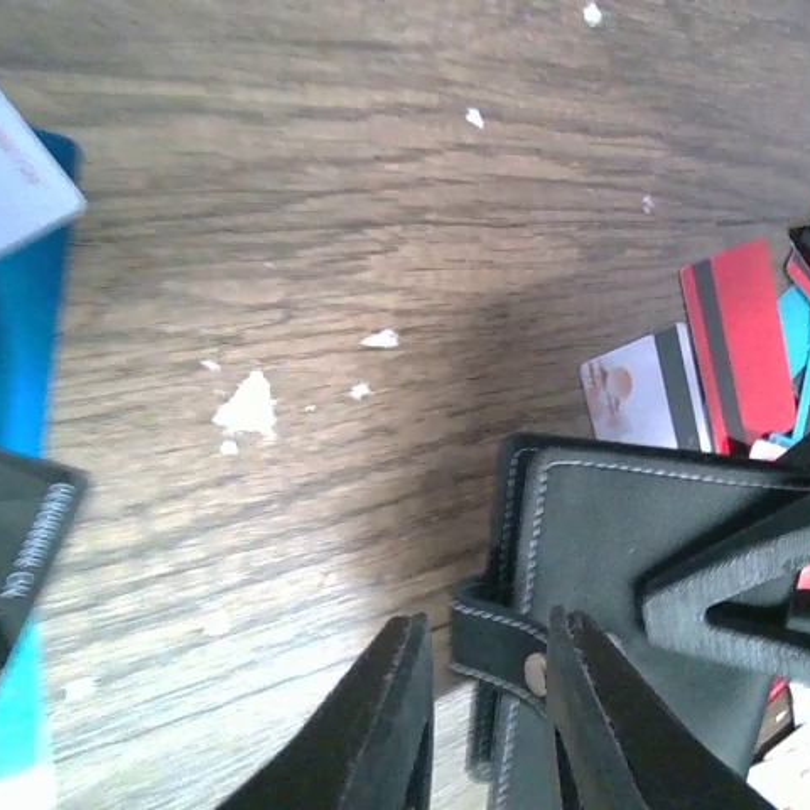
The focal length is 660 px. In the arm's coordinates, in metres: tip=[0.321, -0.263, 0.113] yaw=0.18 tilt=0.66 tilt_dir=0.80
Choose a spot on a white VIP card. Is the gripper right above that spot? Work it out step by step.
White VIP card: at (4, 193)
Going straight down, the gripper lands at: (289, 516)
Gap right in the picture ≈ -0.061 m
Gap up in the picture ≈ 0.080 m
Picture right, in the arm's axes = (cos(yaw), sin(yaw)) = (cos(0.18), sin(0.18)) = (0.984, 0.179)
Picture up, in the arm's axes = (-sin(yaw), cos(yaw)) = (-0.179, 0.984)
Move = gap right × picture right + gap up × picture up = -0.061 × (0.984, 0.179) + 0.080 × (-0.179, 0.984) = (-0.074, 0.068) m
New position = tip + move = (0.321, -0.263) + (-0.074, 0.068) = (0.247, -0.195) m
Distance to move = √((-0.074)² + 0.068²) = 0.100 m
Lined up (within 0.02 m)? 0.100 ≥ 0.02, so no
